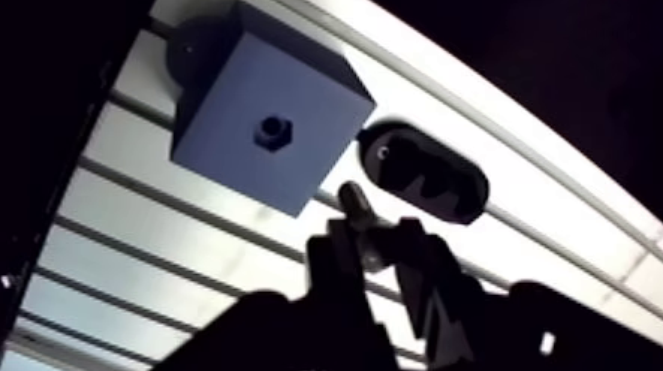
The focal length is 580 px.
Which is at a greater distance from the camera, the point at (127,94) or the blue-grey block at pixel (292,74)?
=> the point at (127,94)
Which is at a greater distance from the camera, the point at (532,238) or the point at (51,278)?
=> the point at (532,238)
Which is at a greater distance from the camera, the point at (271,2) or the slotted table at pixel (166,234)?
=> the slotted table at pixel (166,234)
